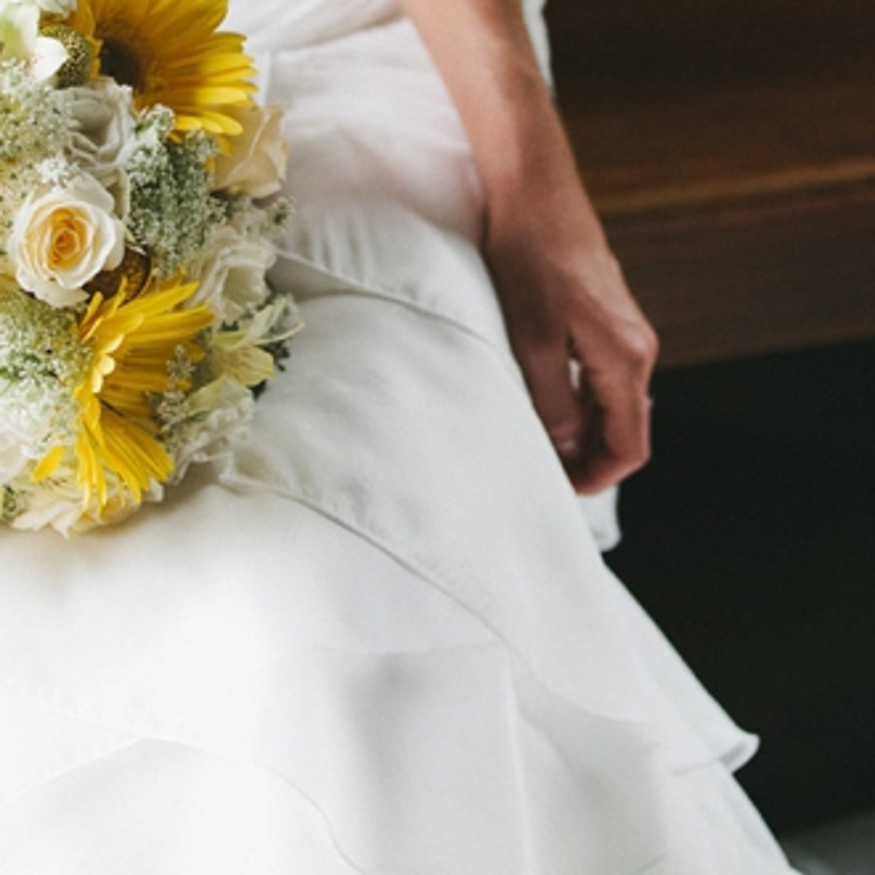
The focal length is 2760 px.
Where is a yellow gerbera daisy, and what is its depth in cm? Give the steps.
Location: (125, 393)
Opposite edges: (96, 518), (157, 287)
Apparent size = √((157 − 96)² + (518 − 287)²) = 239 px
Actual size ≈ 8.9 cm
Depth = focal length × actual size ÷ apparent size = 2760 × 8.9 ÷ 239 = 102.8 cm
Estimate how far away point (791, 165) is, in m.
1.714
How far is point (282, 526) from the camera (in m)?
1.070
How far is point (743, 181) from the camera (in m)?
1.687
